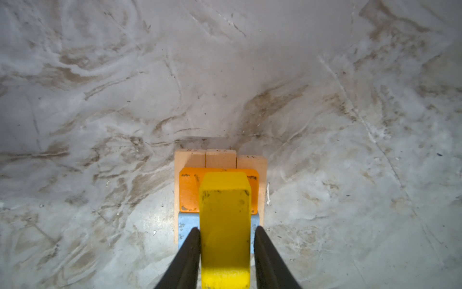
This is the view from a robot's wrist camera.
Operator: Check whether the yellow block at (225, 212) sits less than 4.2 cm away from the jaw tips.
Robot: yep
